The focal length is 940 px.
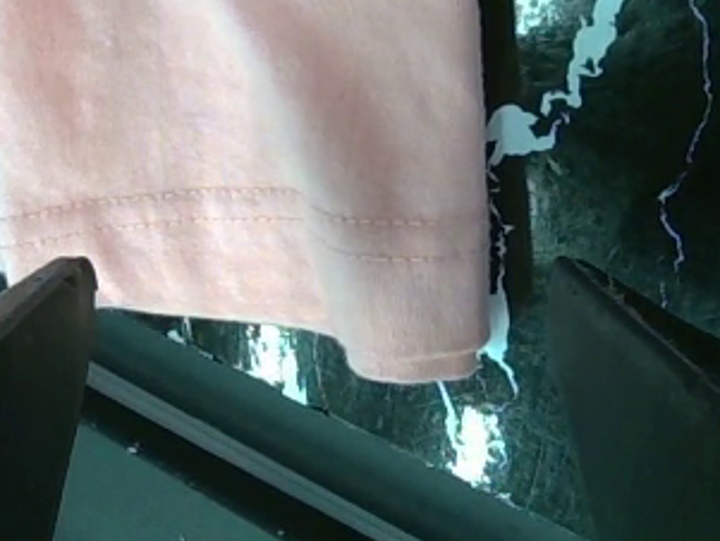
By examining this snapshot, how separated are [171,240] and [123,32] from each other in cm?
4.6

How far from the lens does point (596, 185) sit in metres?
0.158

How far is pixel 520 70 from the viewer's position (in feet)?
0.516

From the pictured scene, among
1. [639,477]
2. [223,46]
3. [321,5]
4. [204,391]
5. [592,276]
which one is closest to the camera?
[639,477]

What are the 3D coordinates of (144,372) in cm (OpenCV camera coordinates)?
(-6.1, 2.8, 26.9)

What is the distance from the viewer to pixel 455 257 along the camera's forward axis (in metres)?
0.163

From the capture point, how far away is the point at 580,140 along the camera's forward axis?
15.6 cm

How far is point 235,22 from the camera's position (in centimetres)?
16.9

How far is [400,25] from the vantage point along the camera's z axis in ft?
0.505

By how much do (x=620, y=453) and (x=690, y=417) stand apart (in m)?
0.024

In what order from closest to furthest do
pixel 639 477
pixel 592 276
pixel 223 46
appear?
pixel 639 477 → pixel 592 276 → pixel 223 46

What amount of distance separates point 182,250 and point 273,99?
5.0 centimetres

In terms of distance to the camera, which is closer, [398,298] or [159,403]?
[398,298]

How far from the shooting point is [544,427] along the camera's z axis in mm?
185

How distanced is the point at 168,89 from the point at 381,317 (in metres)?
0.068

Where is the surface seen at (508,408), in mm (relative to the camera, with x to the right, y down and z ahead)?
(29, 26, 188)

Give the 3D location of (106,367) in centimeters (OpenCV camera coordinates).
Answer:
(-7.4, 2.8, 27.7)

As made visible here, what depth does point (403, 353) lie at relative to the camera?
0.169 meters

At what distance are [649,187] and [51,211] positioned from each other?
128mm

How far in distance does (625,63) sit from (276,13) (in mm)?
61

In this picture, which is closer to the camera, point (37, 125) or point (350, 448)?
point (37, 125)

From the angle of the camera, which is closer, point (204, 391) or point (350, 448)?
point (350, 448)

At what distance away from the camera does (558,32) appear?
15.1cm
